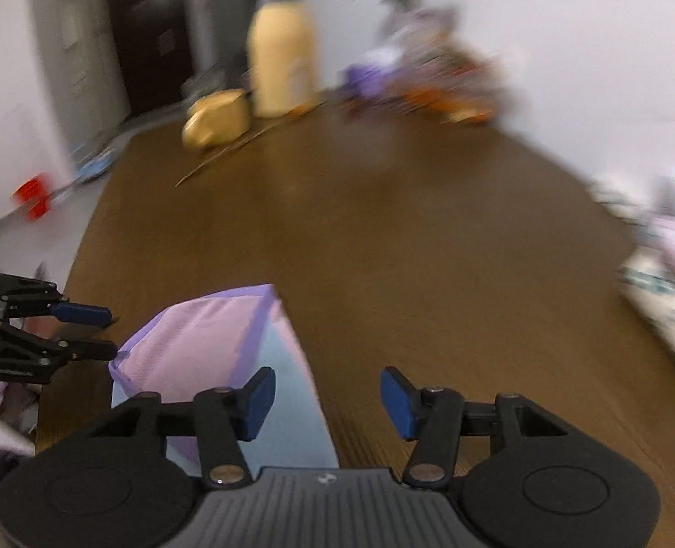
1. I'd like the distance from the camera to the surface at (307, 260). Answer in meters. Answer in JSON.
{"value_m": 0.324}
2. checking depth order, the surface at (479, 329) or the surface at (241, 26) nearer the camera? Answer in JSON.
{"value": "surface at (479, 329)"}
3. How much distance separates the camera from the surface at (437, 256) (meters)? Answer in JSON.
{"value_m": 0.321}
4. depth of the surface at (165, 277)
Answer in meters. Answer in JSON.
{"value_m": 0.317}
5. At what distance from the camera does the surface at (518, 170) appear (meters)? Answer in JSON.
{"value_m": 0.469}
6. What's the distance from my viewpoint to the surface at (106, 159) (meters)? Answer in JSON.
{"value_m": 2.345}
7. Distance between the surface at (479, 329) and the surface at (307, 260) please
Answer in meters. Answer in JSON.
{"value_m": 0.167}
